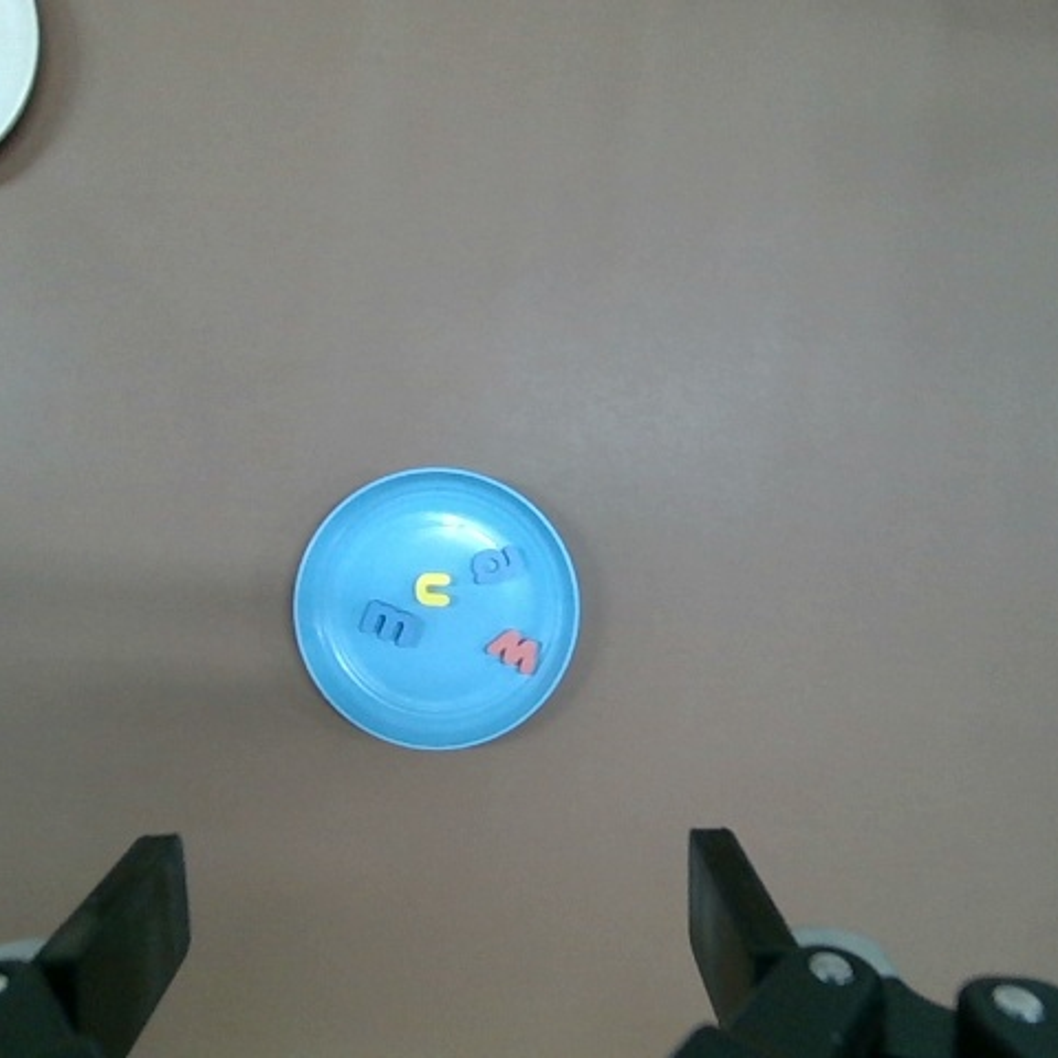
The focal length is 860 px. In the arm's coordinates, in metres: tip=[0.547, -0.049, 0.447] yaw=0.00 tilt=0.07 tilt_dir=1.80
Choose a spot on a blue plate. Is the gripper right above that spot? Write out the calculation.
Blue plate: at (435, 583)
Spot straight below the gripper: (485, 585)
Error right in the image ≈ -0.036 m
Error up in the image ≈ 0.003 m
Image right, in the arm's axes = (cos(yaw), sin(yaw)) = (cos(0.00), sin(0.00)) = (1.000, 0.000)
Image up, in the arm's axes = (-sin(yaw), cos(yaw)) = (0.000, 1.000)
Move = error right × image right + error up × image up = -0.036 × (1.000, 0.000) + 0.003 × (0.000, 1.000) = (-0.036, 0.003) m
New position = tip + move = (0.547, -0.049) + (-0.036, 0.003) = (0.511, -0.046) m
Distance to move = √((-0.036)² + 0.003²) = 0.036 m
Lined up (within 0.02 m)? 0.036 ≥ 0.02, so no
